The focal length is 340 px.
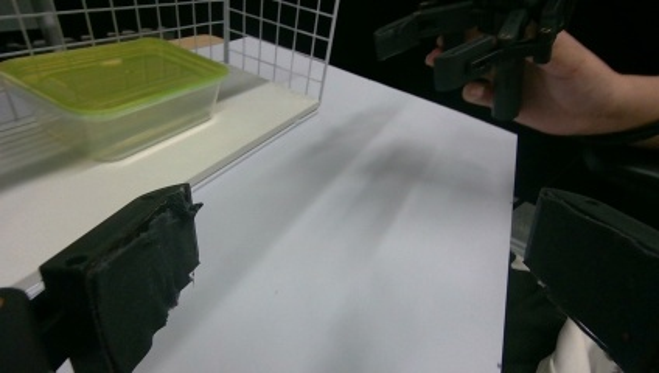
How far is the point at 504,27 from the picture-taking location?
221mm

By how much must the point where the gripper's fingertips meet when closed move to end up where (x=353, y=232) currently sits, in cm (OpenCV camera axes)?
(1.0, 3.0, 16.4)

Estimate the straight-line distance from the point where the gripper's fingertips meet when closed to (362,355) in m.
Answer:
0.12

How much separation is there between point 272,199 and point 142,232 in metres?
0.22

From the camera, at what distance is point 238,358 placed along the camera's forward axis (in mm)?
182

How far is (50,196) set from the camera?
0.23 meters

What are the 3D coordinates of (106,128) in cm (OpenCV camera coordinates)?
(-16.1, -4.2, 24.2)

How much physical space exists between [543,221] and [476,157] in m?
0.37

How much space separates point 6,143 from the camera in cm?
25.7

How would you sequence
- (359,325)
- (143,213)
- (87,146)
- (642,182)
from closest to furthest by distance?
(143,213) < (359,325) < (87,146) < (642,182)

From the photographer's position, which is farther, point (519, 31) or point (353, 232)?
point (353, 232)

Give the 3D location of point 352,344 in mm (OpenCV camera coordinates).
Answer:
(13, 94, 201)

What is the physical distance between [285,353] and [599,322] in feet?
0.52

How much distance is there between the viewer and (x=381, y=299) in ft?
0.76

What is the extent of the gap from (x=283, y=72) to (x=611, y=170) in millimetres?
422

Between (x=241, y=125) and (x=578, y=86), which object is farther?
(x=241, y=125)

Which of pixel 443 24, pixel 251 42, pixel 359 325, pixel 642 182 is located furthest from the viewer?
pixel 251 42

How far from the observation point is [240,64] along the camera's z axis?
1.627ft

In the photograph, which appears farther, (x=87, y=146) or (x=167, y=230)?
(x=87, y=146)

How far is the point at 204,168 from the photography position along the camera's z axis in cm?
28.2

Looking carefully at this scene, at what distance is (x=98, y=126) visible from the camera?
0.781ft

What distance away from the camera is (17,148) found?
0.26 meters

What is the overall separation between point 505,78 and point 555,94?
0.04 metres

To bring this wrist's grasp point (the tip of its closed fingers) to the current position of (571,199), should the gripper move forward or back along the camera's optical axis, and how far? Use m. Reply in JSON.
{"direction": "back", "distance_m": 0.032}

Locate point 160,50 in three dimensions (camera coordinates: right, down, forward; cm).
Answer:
(-17.4, -14.0, 34.5)

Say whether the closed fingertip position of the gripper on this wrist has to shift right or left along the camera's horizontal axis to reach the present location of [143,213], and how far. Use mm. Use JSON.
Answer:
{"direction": "left", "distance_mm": 49}

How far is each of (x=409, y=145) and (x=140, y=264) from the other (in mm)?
385
